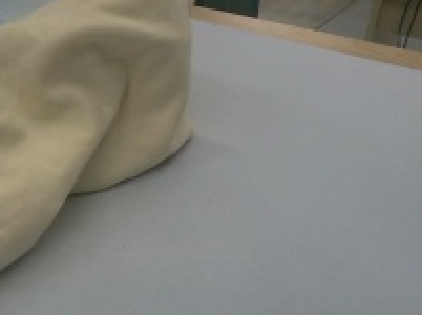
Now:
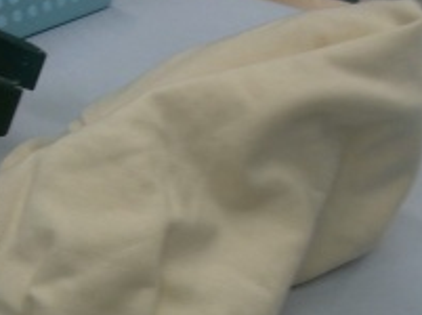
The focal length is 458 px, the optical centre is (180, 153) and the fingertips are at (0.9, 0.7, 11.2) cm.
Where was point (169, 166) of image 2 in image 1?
out of view
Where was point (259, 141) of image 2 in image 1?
[49, 65]
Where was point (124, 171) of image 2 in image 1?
out of view
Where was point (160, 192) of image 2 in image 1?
out of view
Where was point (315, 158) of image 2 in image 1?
[99, 80]
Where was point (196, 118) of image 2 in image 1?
[3, 52]
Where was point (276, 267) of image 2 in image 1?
[67, 154]
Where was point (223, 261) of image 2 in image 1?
[28, 152]
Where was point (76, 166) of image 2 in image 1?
out of view
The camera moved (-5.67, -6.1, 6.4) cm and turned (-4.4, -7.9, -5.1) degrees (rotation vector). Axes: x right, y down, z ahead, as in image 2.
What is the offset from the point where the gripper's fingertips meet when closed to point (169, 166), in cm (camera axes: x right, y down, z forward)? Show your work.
In image 1: out of view, so can't triangulate
Estimated depth ~ 16.4 cm
Right of the camera = (x - centre x) * depth / focal length = (169 - 180) * 16.4 / 458 = -0.4 cm
Down from the camera = (y - centre y) * depth / focal length = (166 - 153) * 16.4 / 458 = 0.5 cm
Offset = (right, down, depth) - fingertips = (-0.4, 0.5, 16.4) - (0.9, 0.7, 11.2) = (-1.3, -0.2, 5.2) cm
Would closing now pinch that exact spot? no
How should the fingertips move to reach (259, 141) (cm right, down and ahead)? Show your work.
In image 1: (49, 65)
Lens distortion: small
Without the rotation = (49, 65) rotated by (4.4, 7.9, 5.1) degrees = (123, 22)
Shift in x = 123 - 259 = -136 px
Pixels from centre = 123 - 180 = -57 px
Depth = (focal length * move right - pixels from centre * move ahead) / shift = (458 * (-5.67) - (-57) * 6.4) / (-136) = (-2596.86 - (-364.8)) / (-136) = -2232.06 / (-136) = 16.4 cm
Right of the camera = (x - centre x) * depth / focal length = (259 - 180) * 16.4 / 458 = 2.8 cm
Down from the camera = (y - centre y) * depth / focal length = (141 - 153) * 16.4 / 458 = -0.4 cm
Offset = (right, down, depth) - fingertips = (2.8, -0.4, 16.4) - (0.9, 0.7, 11.2) = (1.9, -1.1, 5.2) cm
Would closing now pinch that exact spot? no
